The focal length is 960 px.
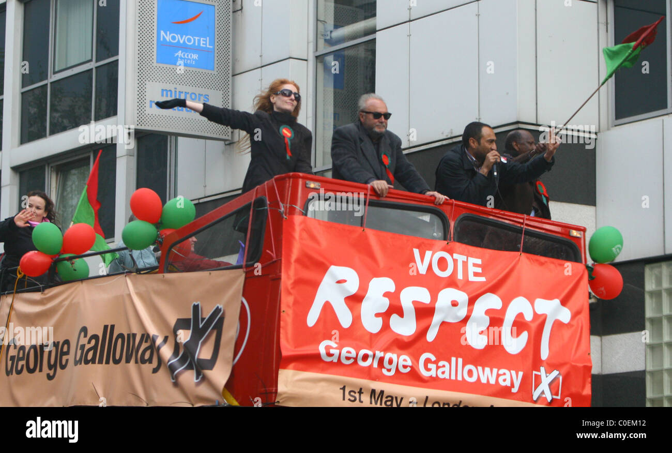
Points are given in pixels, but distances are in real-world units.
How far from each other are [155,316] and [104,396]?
2.84 ft

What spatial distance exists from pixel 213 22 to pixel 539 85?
20.2 ft

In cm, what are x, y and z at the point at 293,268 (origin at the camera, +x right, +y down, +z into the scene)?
(-29, 29, 669)

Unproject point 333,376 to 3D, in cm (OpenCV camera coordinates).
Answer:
(-2, 105, 673)

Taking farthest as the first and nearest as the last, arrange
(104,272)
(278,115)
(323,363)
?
(104,272)
(278,115)
(323,363)

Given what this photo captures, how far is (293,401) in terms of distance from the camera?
256 inches

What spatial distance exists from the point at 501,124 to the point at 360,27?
148 inches

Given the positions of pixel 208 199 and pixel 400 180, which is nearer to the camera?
pixel 400 180

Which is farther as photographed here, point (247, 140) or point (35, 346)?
point (247, 140)

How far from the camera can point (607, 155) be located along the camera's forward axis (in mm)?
11977

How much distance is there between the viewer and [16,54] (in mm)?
20719

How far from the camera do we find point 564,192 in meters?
11.8

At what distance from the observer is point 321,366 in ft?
21.9

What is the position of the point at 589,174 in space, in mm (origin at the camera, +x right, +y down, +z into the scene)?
(3162, -654, 12008)

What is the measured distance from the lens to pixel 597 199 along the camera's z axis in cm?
1204

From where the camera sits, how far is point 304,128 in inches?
352

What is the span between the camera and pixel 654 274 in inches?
447

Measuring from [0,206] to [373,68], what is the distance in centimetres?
1032

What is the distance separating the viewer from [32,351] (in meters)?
8.85

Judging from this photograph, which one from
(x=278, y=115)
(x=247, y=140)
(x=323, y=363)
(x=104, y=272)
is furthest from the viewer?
(x=247, y=140)

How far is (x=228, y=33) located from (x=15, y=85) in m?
6.81

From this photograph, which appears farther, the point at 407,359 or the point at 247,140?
the point at 247,140

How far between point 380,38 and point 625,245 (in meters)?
4.55
